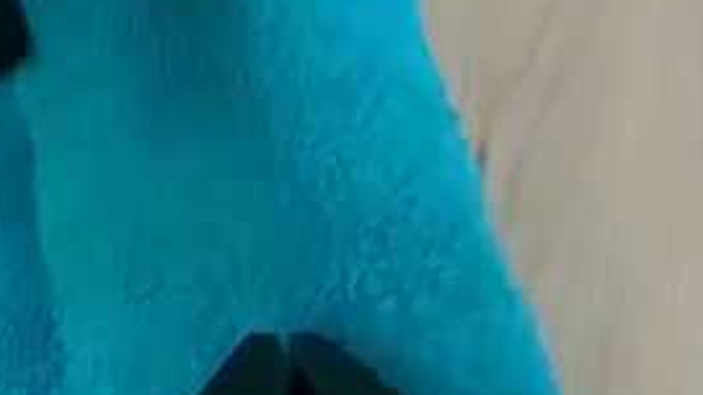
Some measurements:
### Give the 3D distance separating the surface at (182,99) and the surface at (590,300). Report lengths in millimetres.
80mm

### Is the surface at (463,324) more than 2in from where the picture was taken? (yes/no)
yes

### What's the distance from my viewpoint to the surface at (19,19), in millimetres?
116mm

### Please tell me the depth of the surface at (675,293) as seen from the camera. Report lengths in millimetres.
159mm

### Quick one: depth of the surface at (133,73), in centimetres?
13.3cm

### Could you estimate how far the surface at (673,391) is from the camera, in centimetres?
15.1cm

